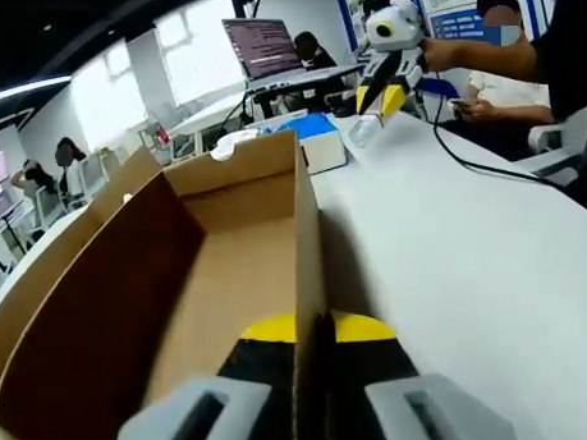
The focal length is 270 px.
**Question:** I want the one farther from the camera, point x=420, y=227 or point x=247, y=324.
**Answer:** Point x=420, y=227

